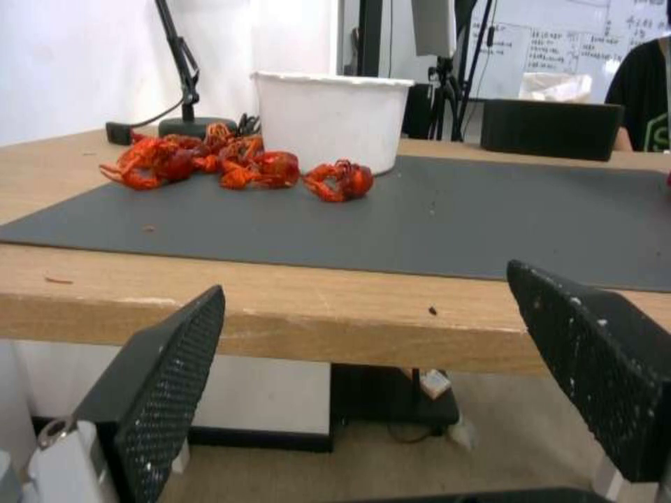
Along the optical axis, the point at column 289, row 439 lies beyond the point at column 397, row 185 by 65.3 cm.
The distance between the lens and the point at column 555, row 322 is 9.3 cm.
Between the point at column 648, row 256 and the point at column 136, row 56, the lens is nearest to the point at column 648, row 256.
Measured from the camera, the point at column 184, row 203 is 32.1 cm away.
The z-distance from the camera to the point at column 368, row 423 is 117.7 cm.
